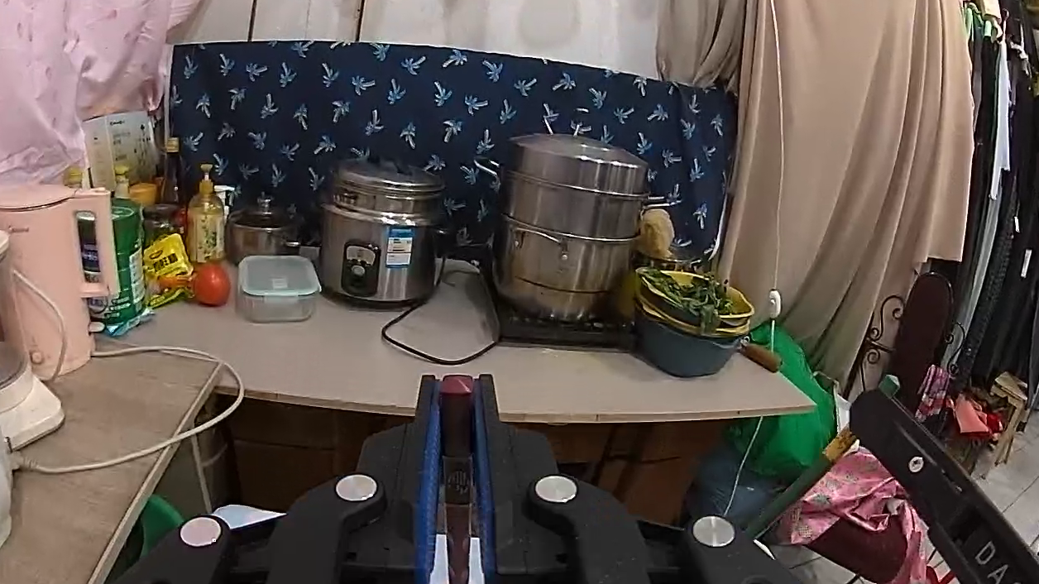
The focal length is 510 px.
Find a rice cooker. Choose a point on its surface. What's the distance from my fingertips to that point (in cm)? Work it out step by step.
Where the fingertips would meet: pixel (455, 389), depth ~ 13.1 cm
Rice cooker: pixel (377, 233), depth ~ 93.2 cm
Forward = object depth - fingertip depth = 93.2 - 13.1 = 80.1 cm
Right of the fingertips ~ -14.6 cm
Down from the fingertips ~ -7.7 cm
Straight-line distance = sqrt(forward**2 + right**2 + down**2) = sqrt(80.1**2 + (-14.6)**2 + (-7.7)**2) = 81.8 cm
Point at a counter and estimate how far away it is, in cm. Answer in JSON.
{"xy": [332, 357], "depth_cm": 79.2}
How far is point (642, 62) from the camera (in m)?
1.271
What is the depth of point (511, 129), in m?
1.176
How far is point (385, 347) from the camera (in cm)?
85.3
